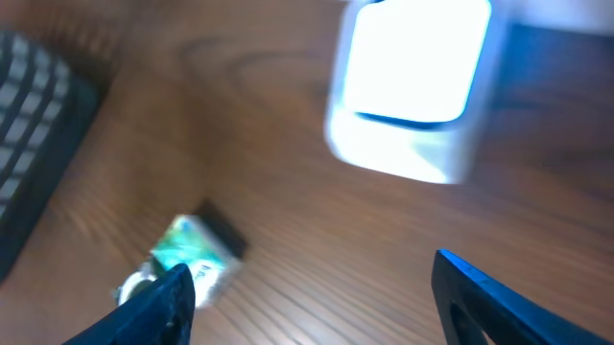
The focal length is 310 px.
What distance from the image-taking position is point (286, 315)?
0.274m

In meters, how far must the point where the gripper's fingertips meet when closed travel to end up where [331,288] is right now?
0.184

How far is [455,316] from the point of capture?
84 millimetres

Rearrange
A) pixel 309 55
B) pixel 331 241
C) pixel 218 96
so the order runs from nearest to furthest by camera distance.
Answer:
pixel 331 241 → pixel 309 55 → pixel 218 96

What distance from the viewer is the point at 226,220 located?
0.315m

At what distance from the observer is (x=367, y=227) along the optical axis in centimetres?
26.4

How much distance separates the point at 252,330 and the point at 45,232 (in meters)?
0.330

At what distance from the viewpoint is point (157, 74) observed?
1.294ft

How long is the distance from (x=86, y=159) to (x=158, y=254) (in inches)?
8.07

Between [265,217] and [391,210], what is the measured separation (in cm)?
11.8

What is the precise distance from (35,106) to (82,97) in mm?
61

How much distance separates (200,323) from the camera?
303 millimetres

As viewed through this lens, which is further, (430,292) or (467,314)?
(430,292)

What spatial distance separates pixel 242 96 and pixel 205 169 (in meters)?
0.089

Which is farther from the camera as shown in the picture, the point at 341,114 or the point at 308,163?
the point at 308,163

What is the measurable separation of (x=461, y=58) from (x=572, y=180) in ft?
0.415

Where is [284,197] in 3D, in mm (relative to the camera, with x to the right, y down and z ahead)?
(-19, 26, 297)

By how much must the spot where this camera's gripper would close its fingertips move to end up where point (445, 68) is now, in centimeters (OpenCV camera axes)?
(8.8, -9.9, 9.7)

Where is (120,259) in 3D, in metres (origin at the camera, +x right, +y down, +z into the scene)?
(-0.211, 0.101, 0.355)

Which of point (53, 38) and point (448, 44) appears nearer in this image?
point (448, 44)

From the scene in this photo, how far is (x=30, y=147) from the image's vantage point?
36.5cm

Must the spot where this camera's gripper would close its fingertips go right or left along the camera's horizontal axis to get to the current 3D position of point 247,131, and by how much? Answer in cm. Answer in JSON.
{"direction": "left", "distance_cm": 5.9}

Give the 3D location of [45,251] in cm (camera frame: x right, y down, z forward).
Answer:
(-33.8, 10.5, 40.2)

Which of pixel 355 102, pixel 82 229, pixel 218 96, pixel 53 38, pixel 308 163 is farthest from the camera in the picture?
pixel 53 38

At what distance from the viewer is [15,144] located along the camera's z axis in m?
0.350

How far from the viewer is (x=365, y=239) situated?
0.263 metres

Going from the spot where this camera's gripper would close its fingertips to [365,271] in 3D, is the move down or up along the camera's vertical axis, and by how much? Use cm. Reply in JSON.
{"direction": "down", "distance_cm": 4.9}
